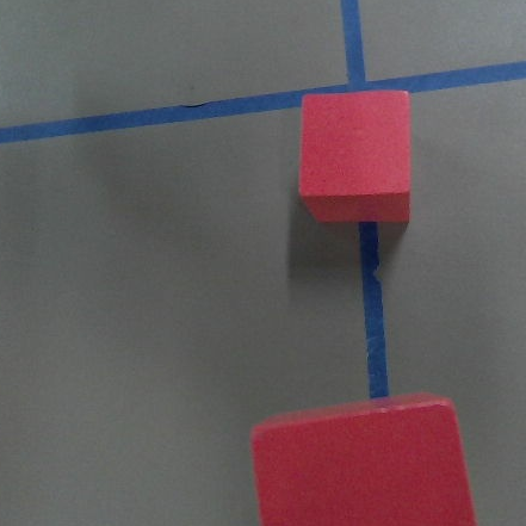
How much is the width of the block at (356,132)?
5.0cm
